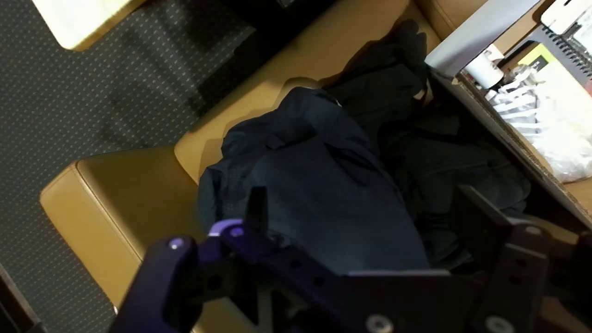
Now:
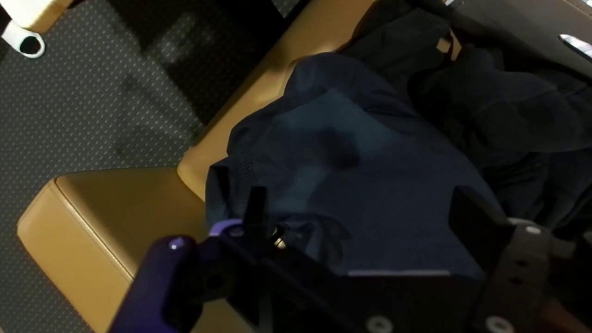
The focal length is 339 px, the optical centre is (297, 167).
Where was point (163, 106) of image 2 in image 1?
[161, 66]
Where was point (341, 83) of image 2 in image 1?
[324, 123]
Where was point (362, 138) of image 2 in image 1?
[330, 184]
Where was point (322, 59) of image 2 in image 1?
[312, 96]
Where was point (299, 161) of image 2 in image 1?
[280, 192]
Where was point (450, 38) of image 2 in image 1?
[426, 87]
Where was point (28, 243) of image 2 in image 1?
[50, 212]
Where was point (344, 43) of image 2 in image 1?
[335, 75]
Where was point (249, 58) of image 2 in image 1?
[251, 36]
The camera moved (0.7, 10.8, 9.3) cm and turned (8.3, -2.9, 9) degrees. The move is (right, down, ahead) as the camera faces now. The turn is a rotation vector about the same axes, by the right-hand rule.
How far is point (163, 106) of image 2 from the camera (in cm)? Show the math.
Same point in image 1: (161, 66)
Lens distortion: small
Corrected for the turn = (161, 66) rotated by (-8.3, 2.9, -9) degrees = (174, 139)
Parallax in y = 139 - 106 = 33 px
Pixels from centre = 139 - 167 = -28 px
Depth = (focal length × move down - pixels from centre × move ahead) / parallax = (339 × 10.8 - (-28) × 9.3) / 33 = (3661.2 - (-260.4)) / 33 = 3921.6 / 33 = 118.8 cm
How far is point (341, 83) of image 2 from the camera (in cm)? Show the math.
Same point in image 1: (324, 123)
Lens distortion: small
Corrected for the turn = (324, 123) rotated by (-8.3, 2.9, -9) degrees = (338, 167)
Parallax in y = 167 - 83 = 84 px
Pixels from centre = 167 - 167 = 0 px
Depth = (focal length × move down - pixels from centre × move ahead) / parallax = (339 × 10.8 - 0 × 9.3) / 84 = (3661.2 - 0) / 84 = 3661.2 / 84 = 43.6 cm
